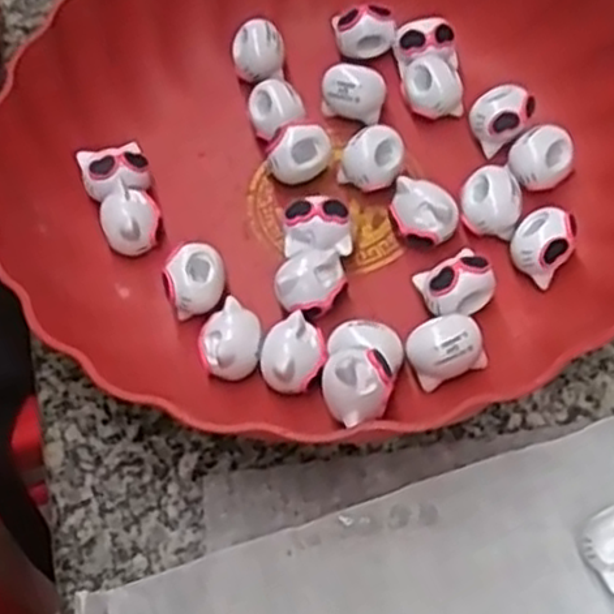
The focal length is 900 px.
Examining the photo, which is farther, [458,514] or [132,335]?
[132,335]

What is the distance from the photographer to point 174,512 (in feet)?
0.990

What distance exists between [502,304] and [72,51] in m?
0.199

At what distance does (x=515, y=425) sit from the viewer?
0.309 metres

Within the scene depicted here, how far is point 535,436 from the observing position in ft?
1.003

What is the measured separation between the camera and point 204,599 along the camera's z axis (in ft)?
0.919

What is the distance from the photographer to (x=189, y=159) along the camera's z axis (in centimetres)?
38.1

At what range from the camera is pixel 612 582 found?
0.267 m

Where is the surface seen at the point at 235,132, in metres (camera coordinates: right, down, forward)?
(-0.030, -0.073, 0.388)

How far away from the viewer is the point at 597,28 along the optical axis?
14.14 inches

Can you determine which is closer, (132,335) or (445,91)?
(132,335)

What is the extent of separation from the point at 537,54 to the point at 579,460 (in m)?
0.176

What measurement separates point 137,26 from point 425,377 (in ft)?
0.655

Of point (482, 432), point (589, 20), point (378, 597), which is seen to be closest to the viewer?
point (378, 597)

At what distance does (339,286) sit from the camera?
32.6 centimetres

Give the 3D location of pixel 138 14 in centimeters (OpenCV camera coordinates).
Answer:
(-7.1, -12.3, 39.2)

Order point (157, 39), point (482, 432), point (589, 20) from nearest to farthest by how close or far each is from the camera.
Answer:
point (482, 432) < point (589, 20) < point (157, 39)

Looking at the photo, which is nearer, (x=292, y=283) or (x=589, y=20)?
(x=292, y=283)

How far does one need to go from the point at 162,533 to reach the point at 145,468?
2.5 cm

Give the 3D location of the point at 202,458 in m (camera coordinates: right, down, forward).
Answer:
(-0.036, 0.053, 0.311)

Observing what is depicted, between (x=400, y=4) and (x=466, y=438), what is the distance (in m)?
0.202

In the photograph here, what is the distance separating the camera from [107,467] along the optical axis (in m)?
0.313

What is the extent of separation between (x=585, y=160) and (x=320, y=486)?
173 mm
